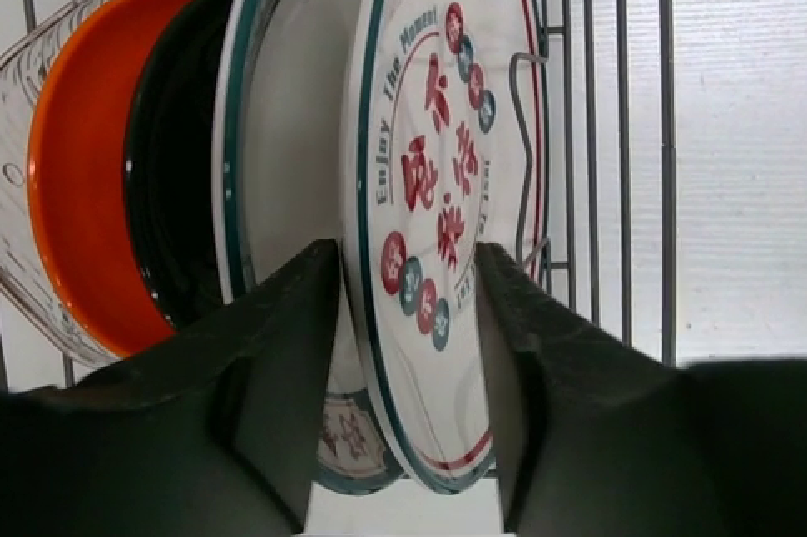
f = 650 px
[request] For alignment with the orange plate at pixel [82, 168], is a left correction of the hand required? True or false?
[reply] true
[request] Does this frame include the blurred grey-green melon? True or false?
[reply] false
